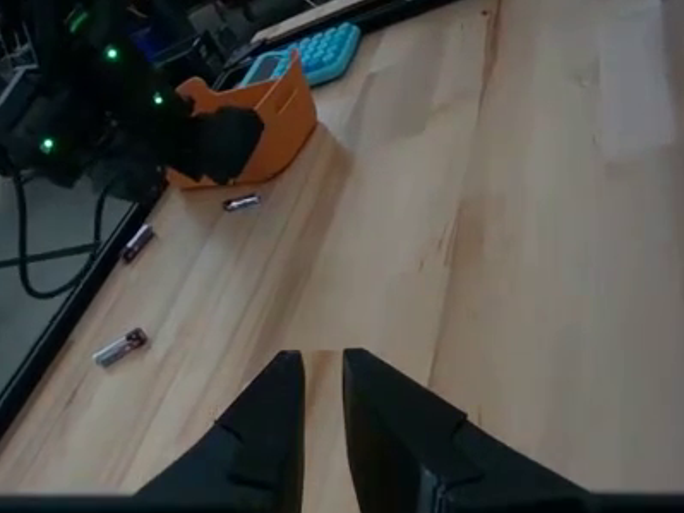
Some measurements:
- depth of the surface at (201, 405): 38.9 cm.
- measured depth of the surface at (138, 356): 46.3 cm.
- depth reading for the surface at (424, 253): 41.0 cm.
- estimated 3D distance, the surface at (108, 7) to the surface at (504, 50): 36.8 cm.
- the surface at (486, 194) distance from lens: 42.7 cm.
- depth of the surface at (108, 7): 39.2 cm.
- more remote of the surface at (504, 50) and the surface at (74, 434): The surface at (504, 50).
